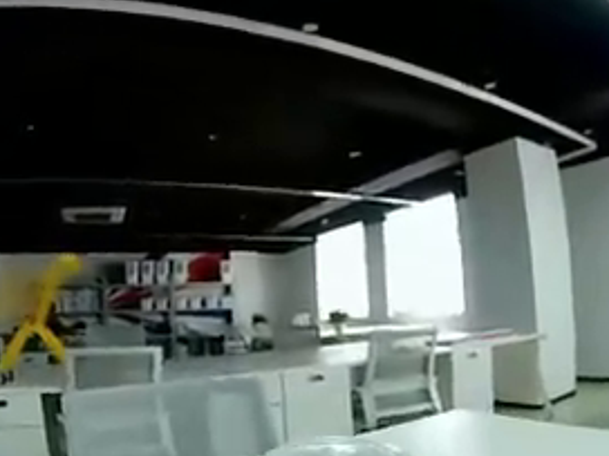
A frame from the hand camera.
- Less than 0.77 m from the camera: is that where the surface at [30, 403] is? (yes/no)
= no
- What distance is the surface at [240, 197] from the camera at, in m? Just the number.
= 5.49
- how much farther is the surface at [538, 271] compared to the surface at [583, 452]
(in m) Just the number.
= 3.32
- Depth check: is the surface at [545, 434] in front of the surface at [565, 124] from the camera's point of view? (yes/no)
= yes
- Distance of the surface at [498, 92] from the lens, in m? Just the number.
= 3.63
